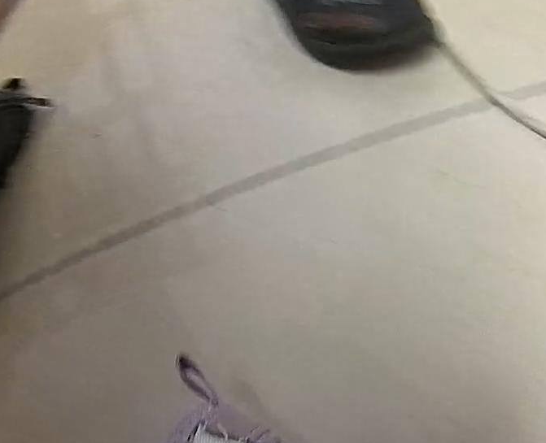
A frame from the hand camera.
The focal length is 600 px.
### For the surface at <3, 70> and the surface at <292, 342>, how much farther from the camera is the first? Answer in millimetres. Just the number.
145

### How far from the camera would you say the surface at <304, 110> is? Answer in millimetres. Just the number.
337

### i need the depth for the surface at <106, 119>
Answer in millimetres. Just the number.
356

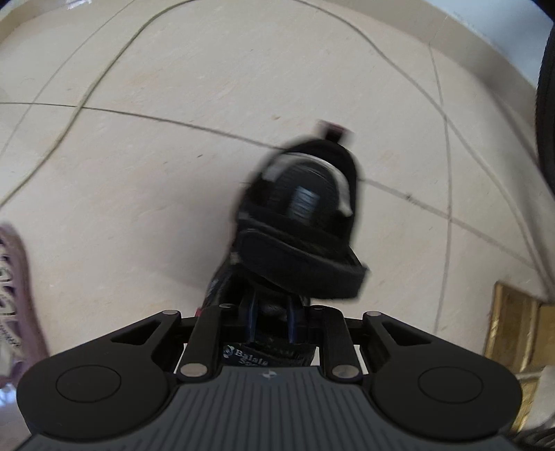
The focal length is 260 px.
### How far from the camera would you say the surface at <222, 88> is? Answer in millimetres. Just the number.
230

### i need the depth for the surface at <276, 107>
Answer in millimetres. Just the number.
227

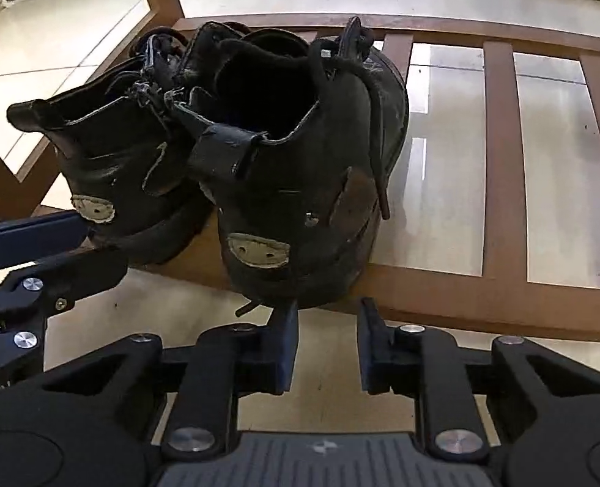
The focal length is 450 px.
### How far from the camera would you say the surface at <52, 382> is? Answer in millimetres. Just the number.
70

### i need the depth for the surface at <155, 366>
Answer in millimetres. Just the number.
85

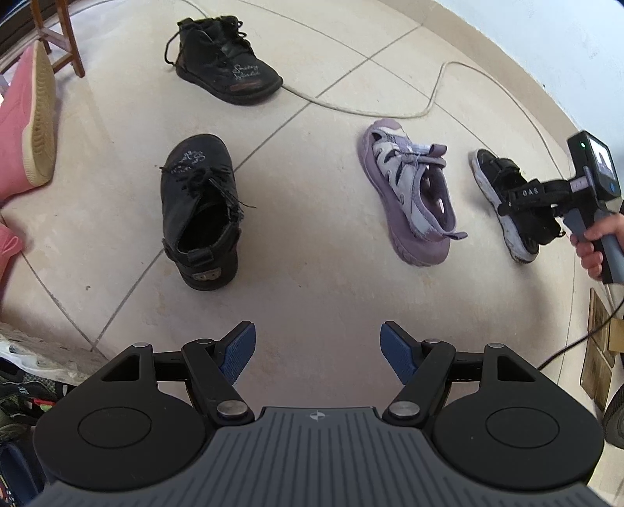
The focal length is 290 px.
### How far from the camera would you say the surface at <367, 366> is? Answer in millimetres. Just the number.
281

### i need the depth for the surface at <96, 390>
Answer in millimetres. Just the number.
56

